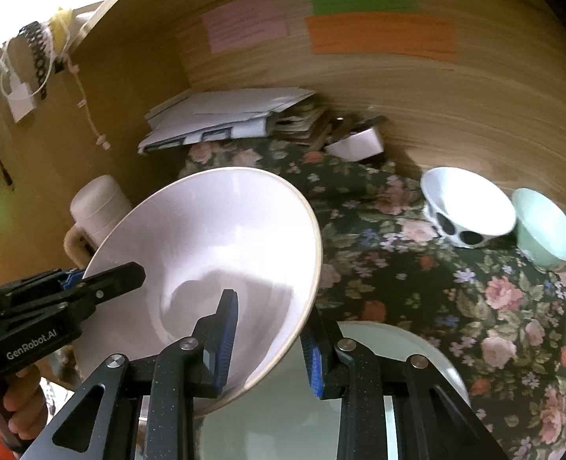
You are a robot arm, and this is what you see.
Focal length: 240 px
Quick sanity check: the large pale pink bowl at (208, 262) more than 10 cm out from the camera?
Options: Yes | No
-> Yes
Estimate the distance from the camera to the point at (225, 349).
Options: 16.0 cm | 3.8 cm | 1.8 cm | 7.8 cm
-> 7.8 cm
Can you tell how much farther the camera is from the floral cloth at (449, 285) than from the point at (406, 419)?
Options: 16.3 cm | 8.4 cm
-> 16.3 cm
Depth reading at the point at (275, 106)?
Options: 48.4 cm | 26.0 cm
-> 26.0 cm
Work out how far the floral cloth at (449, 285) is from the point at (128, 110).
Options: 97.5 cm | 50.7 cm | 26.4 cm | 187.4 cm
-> 50.7 cm
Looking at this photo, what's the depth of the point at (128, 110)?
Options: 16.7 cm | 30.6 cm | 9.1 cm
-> 30.6 cm
